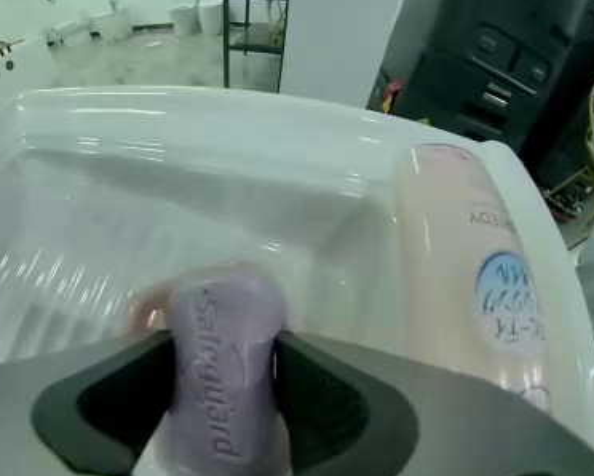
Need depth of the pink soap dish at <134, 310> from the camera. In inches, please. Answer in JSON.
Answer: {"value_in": 4.9}
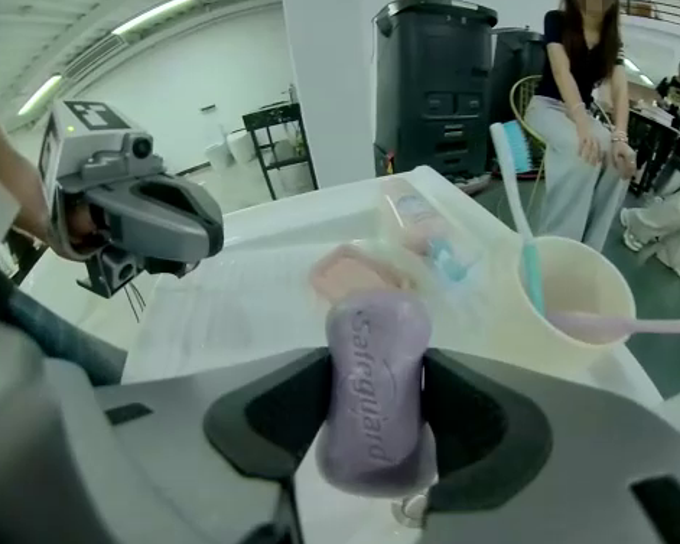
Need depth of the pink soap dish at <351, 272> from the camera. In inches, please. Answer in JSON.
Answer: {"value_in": 12.3}
